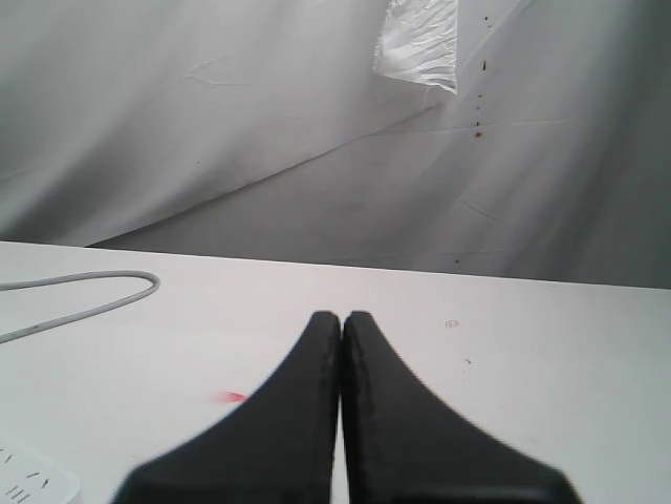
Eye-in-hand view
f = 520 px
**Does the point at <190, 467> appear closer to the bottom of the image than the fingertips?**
Yes.

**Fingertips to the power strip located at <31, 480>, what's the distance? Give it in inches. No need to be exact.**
It measures 13 in.

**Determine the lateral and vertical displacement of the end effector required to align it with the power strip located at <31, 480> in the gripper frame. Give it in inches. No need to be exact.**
Move 8 in to the left and 8 in down.

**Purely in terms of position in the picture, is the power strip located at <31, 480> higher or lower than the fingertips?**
The power strip located at <31, 480> is lower in the picture.

